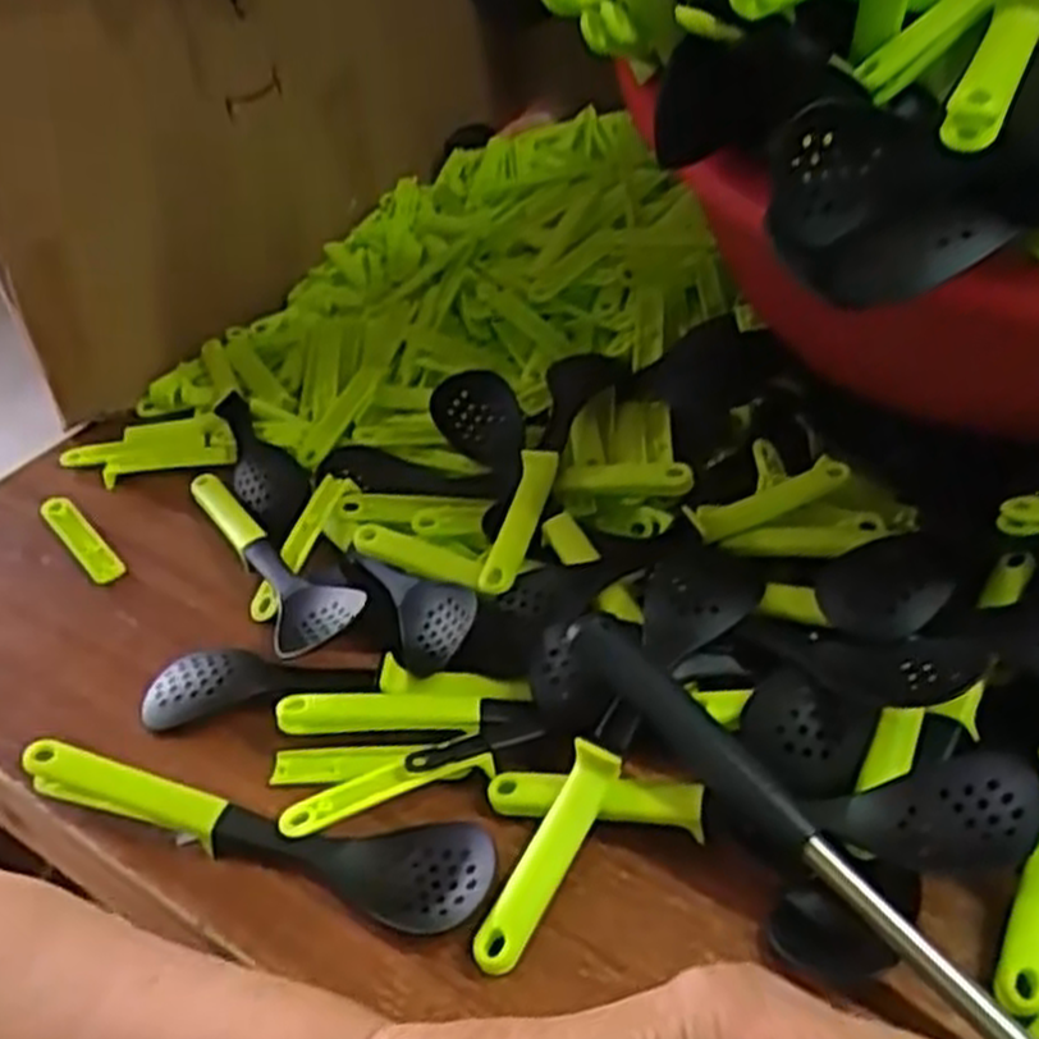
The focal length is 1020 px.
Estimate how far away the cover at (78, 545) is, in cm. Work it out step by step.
Edges: (48, 498), (115, 581)
Actual size ≈ 5.3 cm
Size in pixels = √((115 - 48)² + (581 - 498)²) = 107 px
Distance = focal length × actual size / size in pixels = 1020 × 5.3 / 107 = 50.5 cm
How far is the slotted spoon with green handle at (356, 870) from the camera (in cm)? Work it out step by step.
Edges: (26, 775), (497, 867)
Actual size ≈ 16.6 cm
Size in pixels = √((497 - 26)² + (867 - 775)²) = 480 px
Distance = focal length × actual size / size in pixels = 1020 × 16.6 / 480 = 35.3 cm
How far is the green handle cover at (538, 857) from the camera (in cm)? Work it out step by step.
Edges: (603, 748), (486, 972)
Actual size ≈ 8.3 cm
Size in pixels = √((603 - 486)² + (972 - 748)²) = 253 px
Distance = focal length × actual size / size in pixels = 1020 × 8.3 / 253 = 33.5 cm
